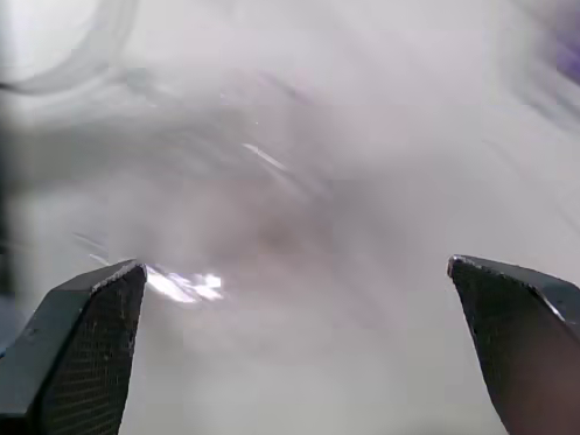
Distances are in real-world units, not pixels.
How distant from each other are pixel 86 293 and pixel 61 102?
43.3cm

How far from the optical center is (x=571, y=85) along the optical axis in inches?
17.33

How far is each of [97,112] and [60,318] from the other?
409mm

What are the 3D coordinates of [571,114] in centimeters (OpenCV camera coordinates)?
(24.3, -8.9, 41.9)

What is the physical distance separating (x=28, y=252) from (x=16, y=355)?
33.7 cm

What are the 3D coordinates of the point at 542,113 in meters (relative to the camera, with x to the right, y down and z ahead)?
(0.220, -0.091, 0.421)

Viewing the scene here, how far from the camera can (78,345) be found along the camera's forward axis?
0.207ft

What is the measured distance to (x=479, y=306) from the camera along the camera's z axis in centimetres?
9.5

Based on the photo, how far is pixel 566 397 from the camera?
6.8cm

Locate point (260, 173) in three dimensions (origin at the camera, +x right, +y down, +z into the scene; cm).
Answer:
(-2.5, -3.6, 38.2)

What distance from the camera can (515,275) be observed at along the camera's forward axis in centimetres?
8.4

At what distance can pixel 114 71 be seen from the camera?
0.46 m

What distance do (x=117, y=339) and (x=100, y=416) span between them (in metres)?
0.01

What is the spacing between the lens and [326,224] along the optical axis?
0.35m

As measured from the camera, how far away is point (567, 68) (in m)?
0.46

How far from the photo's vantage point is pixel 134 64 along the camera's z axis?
0.47m
